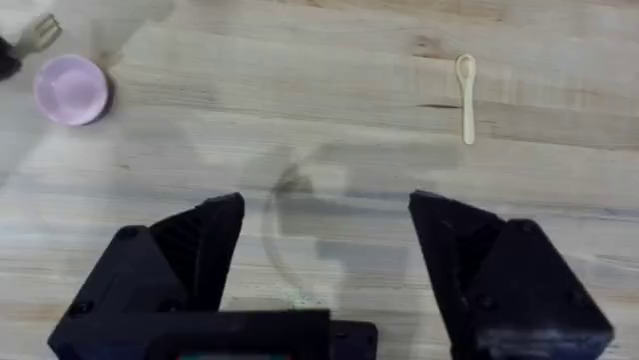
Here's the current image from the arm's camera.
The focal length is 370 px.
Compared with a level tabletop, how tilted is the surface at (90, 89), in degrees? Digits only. 8
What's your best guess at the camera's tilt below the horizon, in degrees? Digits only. 85
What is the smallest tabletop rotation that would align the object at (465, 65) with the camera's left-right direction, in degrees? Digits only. 90
